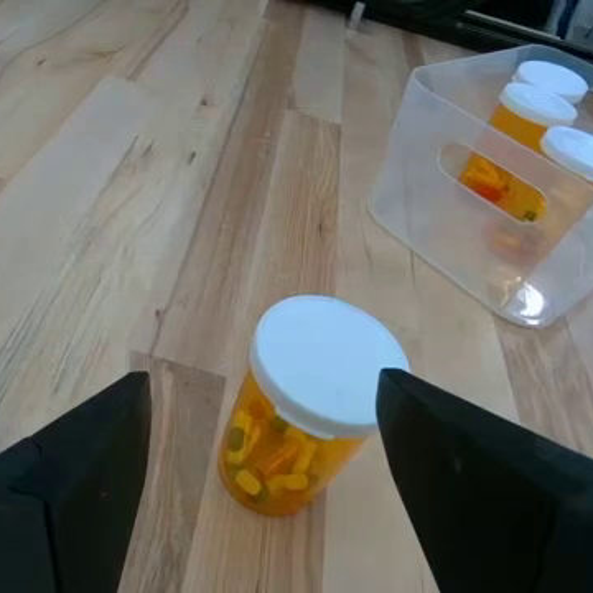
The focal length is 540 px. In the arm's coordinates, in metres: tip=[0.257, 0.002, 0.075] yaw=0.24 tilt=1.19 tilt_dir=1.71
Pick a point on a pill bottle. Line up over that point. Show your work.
Pill bottle: at (303, 422)
Where the gripper would land: (188, 568)
Gap right in the image: about 0.018 m
Gap up in the image: about 0.015 m
Image right, in the arm's axes = (cos(yaw), sin(yaw)) = (cos(0.24), sin(0.24)) = (0.971, 0.238)
Image up, in the arm's axes = (-sin(yaw), cos(yaw)) = (-0.238, 0.971)
Move = gap right * image right + gap up * image up = 0.018 * (0.971, 0.238) + 0.015 * (-0.238, 0.971) = (0.014, 0.019) m
Target = tip + move = (0.257, 0.002) + (0.014, 0.019) = (0.271, 0.021) m
Length of the move = sqrt(0.014^2 + 0.019^2) = 0.024 m
Lined up already (within 0.02 m)? 0.024 >= 0.02, so no
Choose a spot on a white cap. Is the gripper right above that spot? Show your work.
White cap: at (325, 346)
Where the gripper would land: (188, 568)
Gap right in the image: about 0.026 m
Gap up in the image: about 0.038 m
Image right, in the arm's axes = (cos(yaw), sin(yaw)) = (cos(0.24), sin(0.24)) = (0.971, 0.238)
Image up, in the arm's axes = (-sin(yaw), cos(yaw)) = (-0.238, 0.971)
Move = gap right * image right + gap up * image up = 0.026 * (0.971, 0.238) + 0.038 * (-0.238, 0.971) = (0.016, 0.043) m
Target = tip + move = (0.257, 0.002) + (0.016, 0.043) = (0.273, 0.045) m
Length of the move = sqrt(0.016^2 + 0.043^2) = 0.046 m
Lined up (within 0.02 m)? 0.046 >= 0.02, so no
